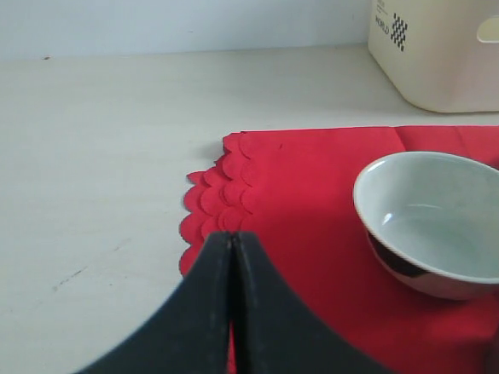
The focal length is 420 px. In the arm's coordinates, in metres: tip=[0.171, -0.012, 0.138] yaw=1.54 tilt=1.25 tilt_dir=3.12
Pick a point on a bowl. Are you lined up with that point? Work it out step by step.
Bowl: pixel (437, 221)
Where the gripper would land if lowered vertically: below the image
Gap right in the image ≈ 0.153 m
Gap up in the image ≈ 0.147 m
Image right, in the arm's axes = (cos(yaw), sin(yaw)) = (cos(1.54), sin(1.54)) = (0.031, 1.000)
Image up, in the arm's axes = (-sin(yaw), cos(yaw)) = (-1.000, 0.031)
Move = gap right * image right + gap up * image up = 0.153 * (0.031, 1.000) + 0.147 * (-1.000, 0.031) = (-0.142, 0.158) m
Target = tip + move = (0.171, -0.012) + (-0.142, 0.158) = (0.029, 0.146) m
Distance to move = sqrt((-0.142)^2 + 0.158^2) = 0.212 m
Lined up (within 0.02 m)? 0.212 >= 0.02, so no
